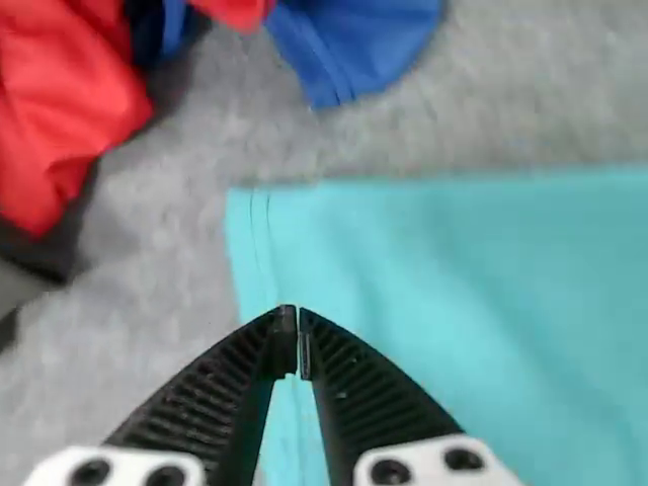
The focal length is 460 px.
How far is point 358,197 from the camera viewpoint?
0.186 meters

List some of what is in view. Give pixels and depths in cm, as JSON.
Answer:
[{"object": "red shirt", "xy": [62, 102], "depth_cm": 17.0}, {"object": "blue shirt", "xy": [354, 35], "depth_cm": 16.9}, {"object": "teal shirt", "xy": [456, 294], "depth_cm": 19.0}]

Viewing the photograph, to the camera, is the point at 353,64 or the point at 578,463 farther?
the point at 578,463

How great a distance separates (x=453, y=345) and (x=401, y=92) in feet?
0.346

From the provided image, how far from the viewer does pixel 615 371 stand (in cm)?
19.2

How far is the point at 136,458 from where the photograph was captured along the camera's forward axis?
0.075 metres

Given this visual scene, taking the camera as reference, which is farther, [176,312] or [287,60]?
[176,312]

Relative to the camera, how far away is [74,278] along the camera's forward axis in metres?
0.195

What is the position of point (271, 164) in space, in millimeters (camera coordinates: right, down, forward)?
(-17, -30, 186)

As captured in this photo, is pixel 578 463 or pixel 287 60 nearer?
pixel 287 60

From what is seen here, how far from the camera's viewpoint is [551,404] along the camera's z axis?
195mm

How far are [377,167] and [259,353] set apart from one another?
0.101 m

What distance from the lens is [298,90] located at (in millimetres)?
182

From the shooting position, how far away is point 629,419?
19.5 centimetres

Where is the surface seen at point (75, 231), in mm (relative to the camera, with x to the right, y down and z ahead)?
(-99, -3, 193)

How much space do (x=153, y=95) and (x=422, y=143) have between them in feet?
0.357

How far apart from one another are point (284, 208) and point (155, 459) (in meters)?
0.124

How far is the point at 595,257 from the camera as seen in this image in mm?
185
